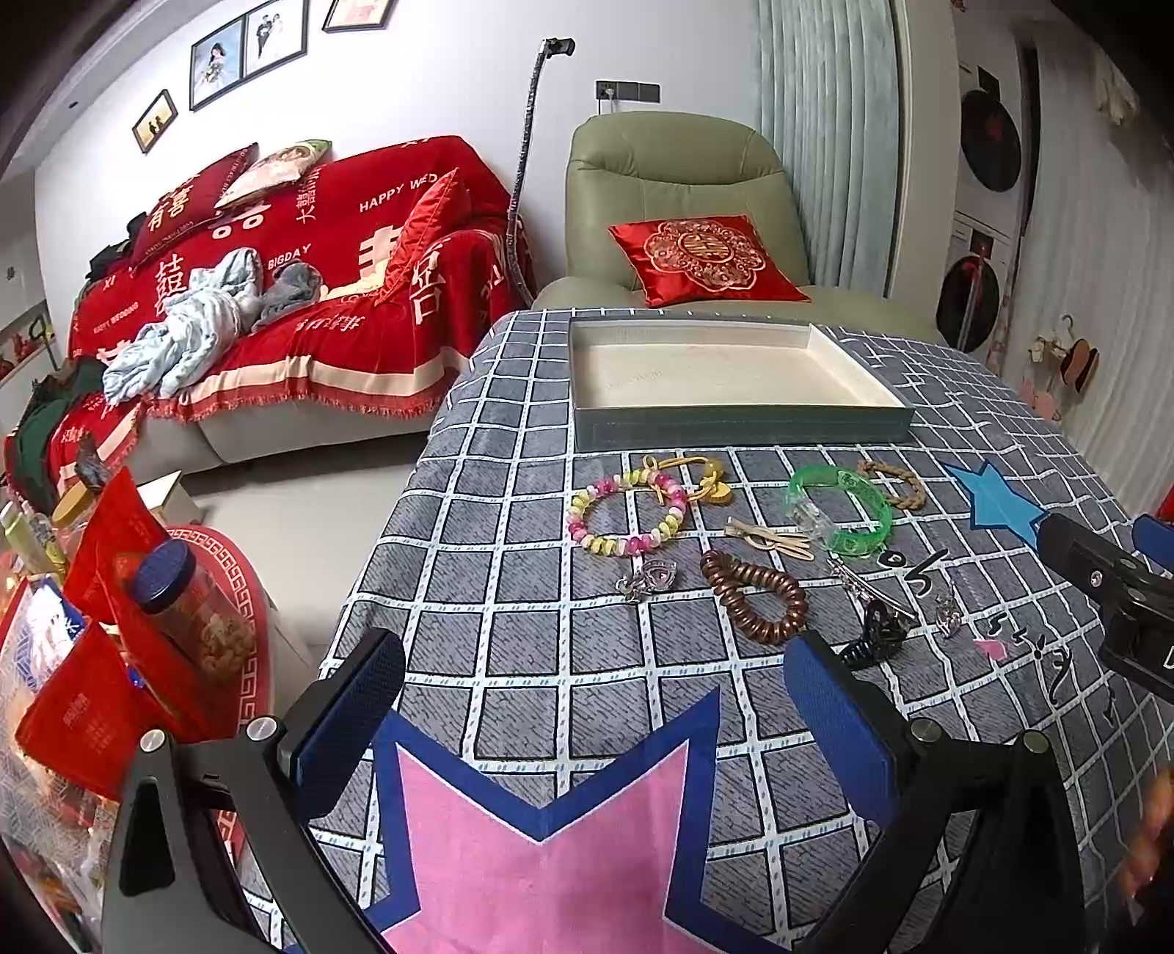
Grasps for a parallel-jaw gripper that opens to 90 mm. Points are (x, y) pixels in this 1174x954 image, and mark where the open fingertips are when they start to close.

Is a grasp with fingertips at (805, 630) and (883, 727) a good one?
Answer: No

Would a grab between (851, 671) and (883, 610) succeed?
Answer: Yes

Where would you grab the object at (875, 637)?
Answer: [[836, 616], [904, 671]]

